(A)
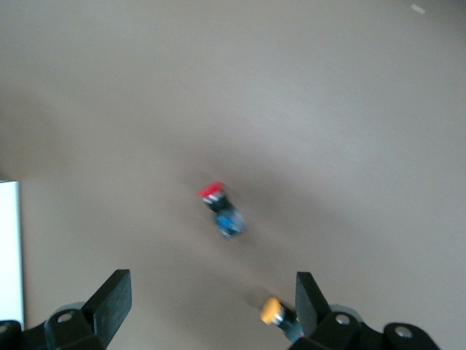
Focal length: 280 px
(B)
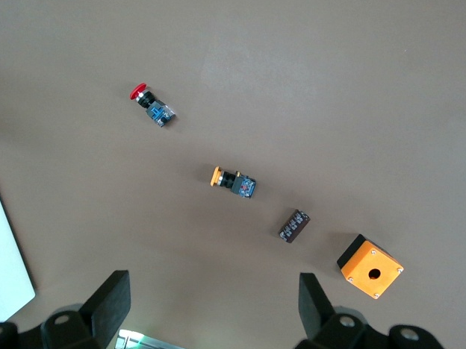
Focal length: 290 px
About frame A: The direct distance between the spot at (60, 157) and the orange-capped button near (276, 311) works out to 429 mm.
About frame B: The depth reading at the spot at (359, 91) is 507 mm.
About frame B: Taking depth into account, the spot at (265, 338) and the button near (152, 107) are 533 mm apart.
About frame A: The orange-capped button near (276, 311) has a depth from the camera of 414 mm.
